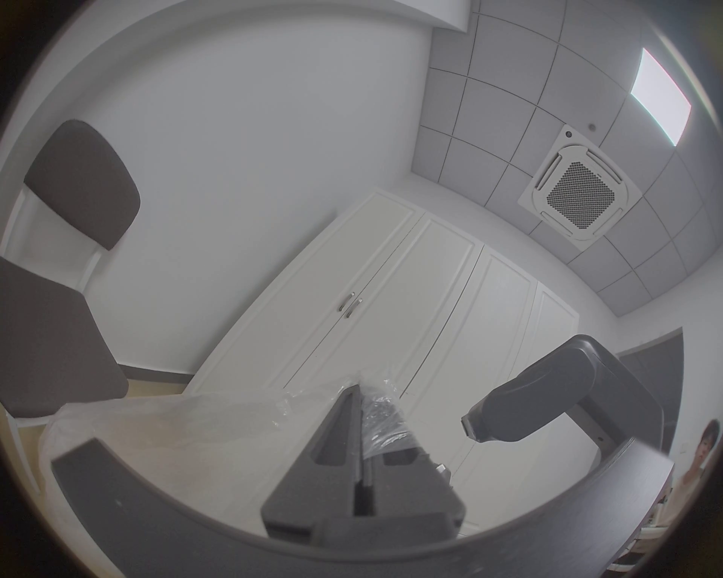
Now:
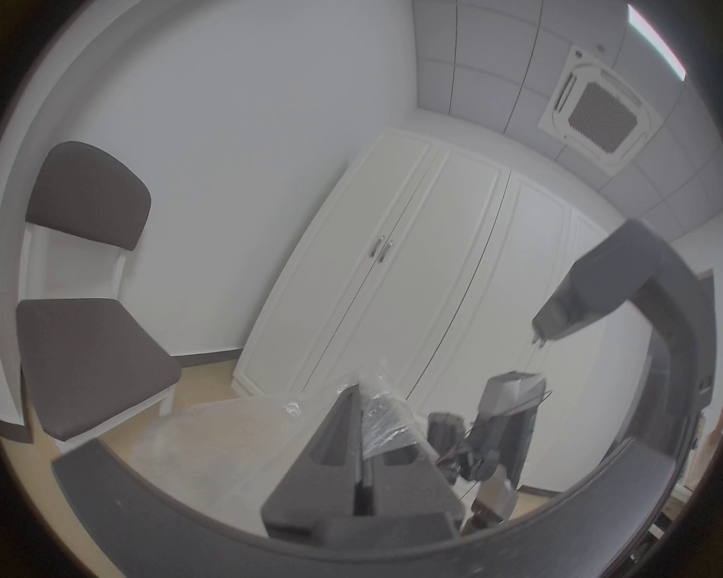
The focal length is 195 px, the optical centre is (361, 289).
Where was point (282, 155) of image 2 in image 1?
[275, 194]
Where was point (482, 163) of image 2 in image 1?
[458, 235]
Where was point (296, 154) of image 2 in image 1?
[288, 195]
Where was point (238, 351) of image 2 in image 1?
[189, 376]
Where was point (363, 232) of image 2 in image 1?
[335, 285]
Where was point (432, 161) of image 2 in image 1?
[412, 228]
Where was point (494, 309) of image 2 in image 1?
[452, 376]
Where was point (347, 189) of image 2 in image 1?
[328, 240]
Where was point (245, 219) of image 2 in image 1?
[224, 247]
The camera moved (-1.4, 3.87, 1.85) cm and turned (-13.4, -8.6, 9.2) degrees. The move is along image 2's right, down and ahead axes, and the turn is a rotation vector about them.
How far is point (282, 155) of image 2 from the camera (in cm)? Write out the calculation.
Same point in image 1: (275, 194)
Lens distortion: too large to triangulate
Depth ≈ 78.4 cm
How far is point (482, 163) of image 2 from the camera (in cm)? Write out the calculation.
Same point in image 1: (458, 235)
Lens distortion: too large to triangulate
Depth ≈ 79.5 cm
